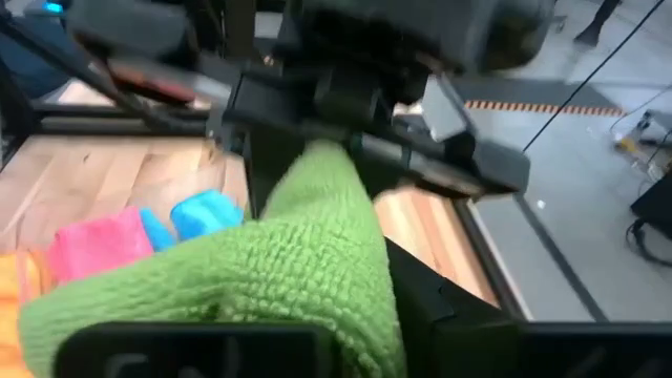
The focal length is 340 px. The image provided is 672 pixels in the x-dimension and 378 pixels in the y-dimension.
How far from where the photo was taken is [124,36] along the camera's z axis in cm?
10.6

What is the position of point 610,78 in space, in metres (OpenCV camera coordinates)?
(2.479, -1.008, 2.995)

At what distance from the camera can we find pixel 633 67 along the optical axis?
3.17 m

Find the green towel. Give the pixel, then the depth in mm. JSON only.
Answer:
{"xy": [320, 167], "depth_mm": 108}

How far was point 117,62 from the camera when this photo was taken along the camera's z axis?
0.12 meters

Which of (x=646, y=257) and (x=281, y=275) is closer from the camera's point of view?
(x=281, y=275)

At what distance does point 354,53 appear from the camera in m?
0.13

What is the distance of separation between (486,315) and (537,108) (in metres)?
3.04

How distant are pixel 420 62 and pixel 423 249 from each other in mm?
441

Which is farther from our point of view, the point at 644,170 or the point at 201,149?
the point at 644,170

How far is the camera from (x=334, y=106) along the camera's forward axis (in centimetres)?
12.6

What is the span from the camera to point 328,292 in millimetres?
63

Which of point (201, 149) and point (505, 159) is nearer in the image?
point (505, 159)

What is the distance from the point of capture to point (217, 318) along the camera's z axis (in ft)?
0.22

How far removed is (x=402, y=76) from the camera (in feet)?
0.43

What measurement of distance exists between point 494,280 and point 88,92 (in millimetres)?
798

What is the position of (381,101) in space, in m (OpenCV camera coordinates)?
(0.019, -0.035, 0.133)

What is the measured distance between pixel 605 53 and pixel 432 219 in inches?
158.07
